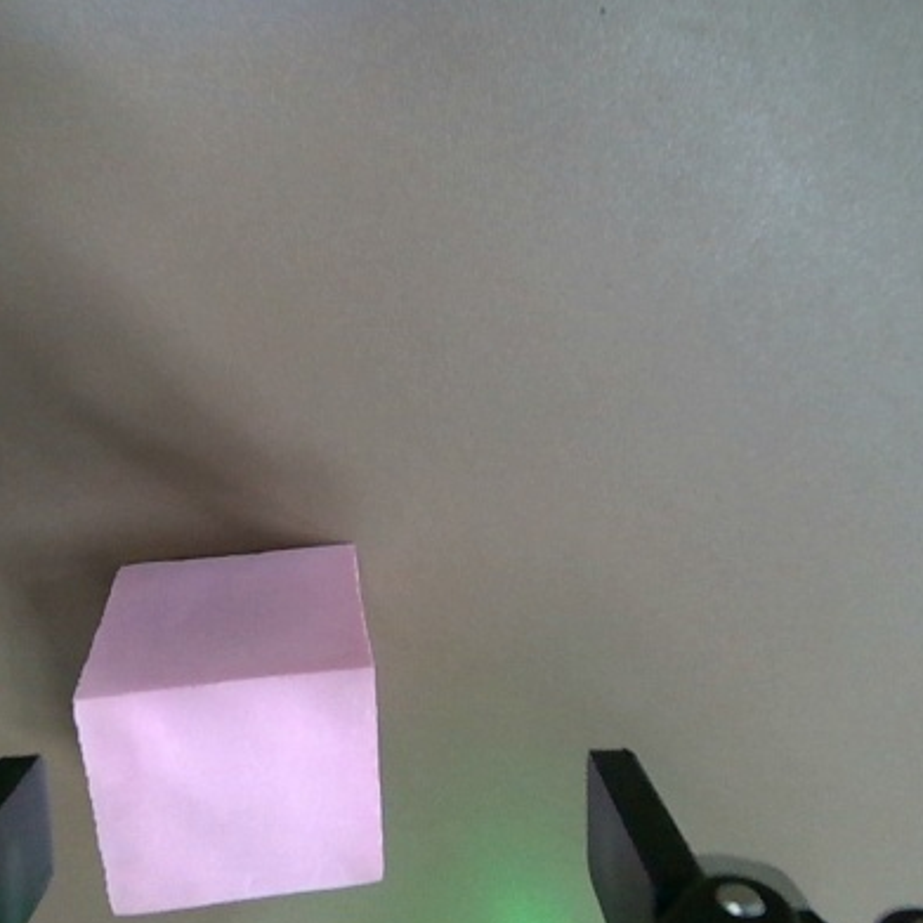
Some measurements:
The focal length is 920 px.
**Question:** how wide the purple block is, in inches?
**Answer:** 2.4

